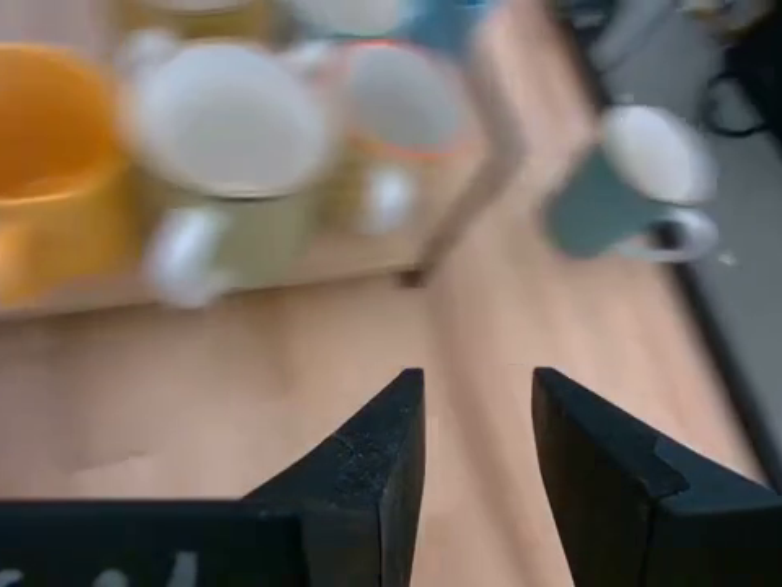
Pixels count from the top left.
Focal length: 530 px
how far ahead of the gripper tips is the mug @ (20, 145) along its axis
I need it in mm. 182
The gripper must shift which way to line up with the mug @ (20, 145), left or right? left
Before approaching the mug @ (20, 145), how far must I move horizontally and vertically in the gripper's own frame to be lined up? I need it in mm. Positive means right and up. [-222, 34]
